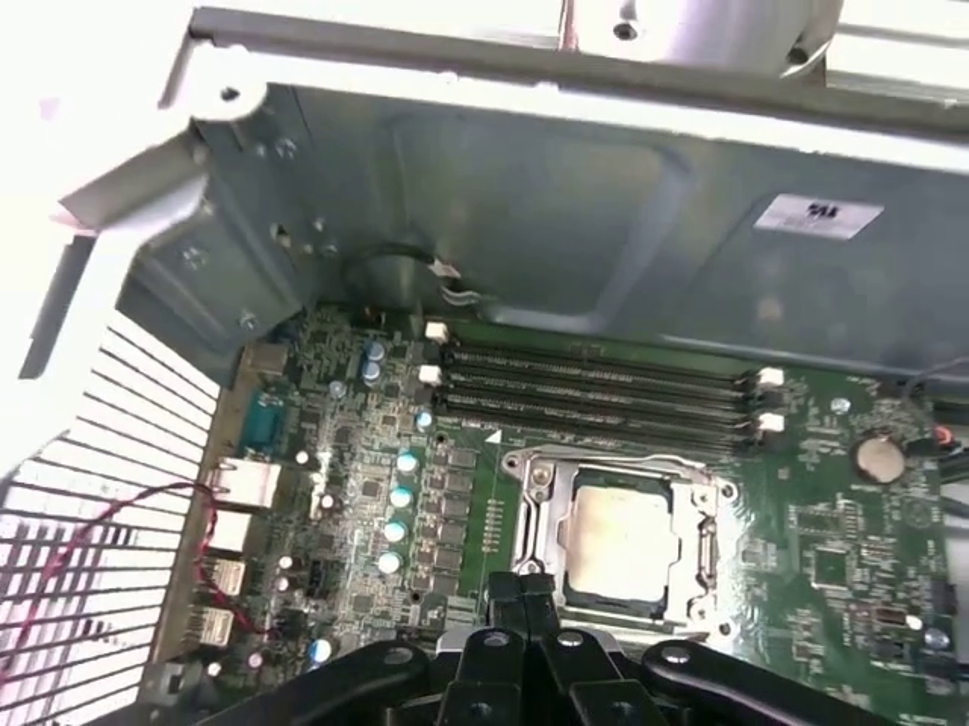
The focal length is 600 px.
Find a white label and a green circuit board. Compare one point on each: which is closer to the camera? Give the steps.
White label: at (806, 215), depth ≈ 17.6 cm
Green circuit board: at (833, 558), depth ≈ 25.3 cm
Comparison: 17.6 < 25.3
Closer: white label
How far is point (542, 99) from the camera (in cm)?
13.8
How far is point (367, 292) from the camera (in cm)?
26.6
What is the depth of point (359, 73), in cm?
13.9
